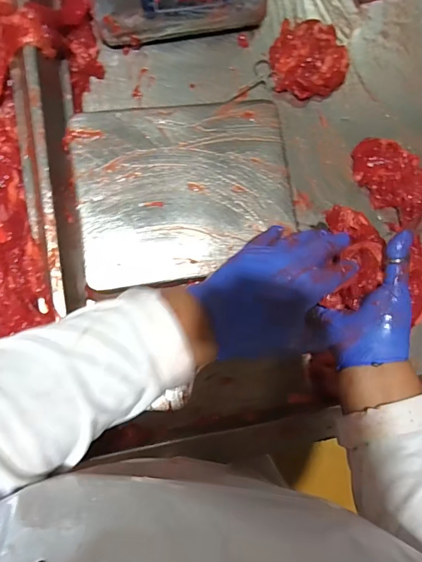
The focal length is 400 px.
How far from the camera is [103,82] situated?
55.6 cm

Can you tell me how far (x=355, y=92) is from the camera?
1.952 ft

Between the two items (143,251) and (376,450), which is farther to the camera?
(143,251)

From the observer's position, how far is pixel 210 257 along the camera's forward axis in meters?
0.41

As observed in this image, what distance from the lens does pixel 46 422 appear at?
0.23 metres

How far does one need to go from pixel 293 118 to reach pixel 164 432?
470 mm

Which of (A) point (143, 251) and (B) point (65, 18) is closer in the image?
(A) point (143, 251)

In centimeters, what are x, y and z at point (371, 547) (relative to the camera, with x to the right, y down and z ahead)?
(9.4, 15.6, 23.3)

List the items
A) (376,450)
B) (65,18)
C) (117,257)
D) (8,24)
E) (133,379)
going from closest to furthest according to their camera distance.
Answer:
(133,379) < (376,450) < (117,257) < (8,24) < (65,18)

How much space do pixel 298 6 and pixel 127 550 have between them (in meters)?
0.71

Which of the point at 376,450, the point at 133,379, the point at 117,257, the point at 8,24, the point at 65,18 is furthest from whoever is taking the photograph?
the point at 65,18

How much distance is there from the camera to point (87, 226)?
39.7cm

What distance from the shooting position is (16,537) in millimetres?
182

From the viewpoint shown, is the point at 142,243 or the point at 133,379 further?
the point at 142,243

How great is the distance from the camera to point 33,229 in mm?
495

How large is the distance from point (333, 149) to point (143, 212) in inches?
12.86

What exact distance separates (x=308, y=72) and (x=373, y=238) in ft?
0.95

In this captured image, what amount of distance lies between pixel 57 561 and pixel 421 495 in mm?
287

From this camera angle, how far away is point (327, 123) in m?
0.58

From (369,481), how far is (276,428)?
165 millimetres

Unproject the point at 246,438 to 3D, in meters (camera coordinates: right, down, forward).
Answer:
(0.043, 0.189, 0.480)

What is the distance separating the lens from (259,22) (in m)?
0.58

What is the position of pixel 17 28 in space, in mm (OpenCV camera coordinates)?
(-226, -295, 467)
